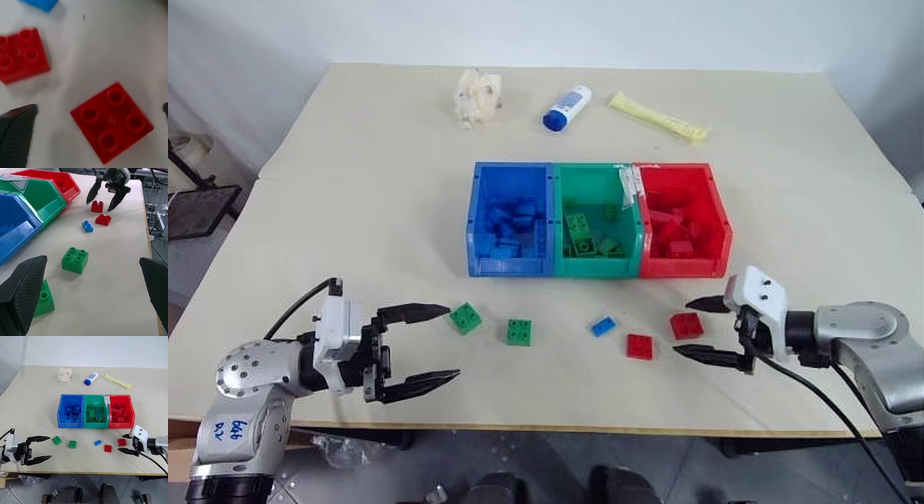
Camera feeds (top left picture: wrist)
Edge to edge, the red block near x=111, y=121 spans 3 centimeters.
